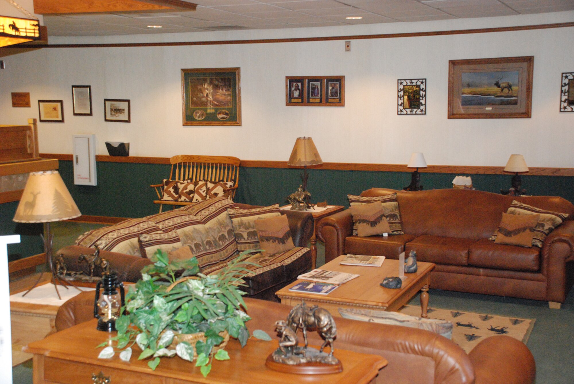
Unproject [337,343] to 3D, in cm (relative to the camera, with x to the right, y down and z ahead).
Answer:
(20, 60, 222)

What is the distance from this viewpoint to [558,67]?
22.4ft

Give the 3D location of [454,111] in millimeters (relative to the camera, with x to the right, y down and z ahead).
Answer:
(2169, -1043, 7336)

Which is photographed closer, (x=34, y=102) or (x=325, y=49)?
(x=325, y=49)

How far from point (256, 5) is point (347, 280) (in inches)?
133

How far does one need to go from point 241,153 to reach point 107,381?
261 inches

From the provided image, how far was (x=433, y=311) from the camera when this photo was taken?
193 inches

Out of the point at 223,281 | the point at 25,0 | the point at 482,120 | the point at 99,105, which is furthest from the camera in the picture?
the point at 99,105

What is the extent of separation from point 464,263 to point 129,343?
12.8ft

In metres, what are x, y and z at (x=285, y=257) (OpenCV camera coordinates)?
(-0.01, 0.58, 5.05)

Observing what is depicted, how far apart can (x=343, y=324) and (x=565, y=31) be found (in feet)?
19.6

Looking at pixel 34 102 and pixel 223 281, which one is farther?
pixel 34 102

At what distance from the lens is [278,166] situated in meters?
8.25

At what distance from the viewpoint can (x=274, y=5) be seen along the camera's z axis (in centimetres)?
612

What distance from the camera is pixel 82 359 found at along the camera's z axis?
6.59 ft

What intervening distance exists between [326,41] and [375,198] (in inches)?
106

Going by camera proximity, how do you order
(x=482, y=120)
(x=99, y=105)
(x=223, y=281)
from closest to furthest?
(x=223, y=281), (x=482, y=120), (x=99, y=105)

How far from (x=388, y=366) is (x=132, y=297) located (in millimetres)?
986

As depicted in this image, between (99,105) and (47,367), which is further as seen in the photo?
(99,105)

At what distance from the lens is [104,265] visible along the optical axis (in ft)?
10.8

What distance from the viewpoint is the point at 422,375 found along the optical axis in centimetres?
208

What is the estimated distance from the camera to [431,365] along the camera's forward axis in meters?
2.06

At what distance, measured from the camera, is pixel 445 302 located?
519cm
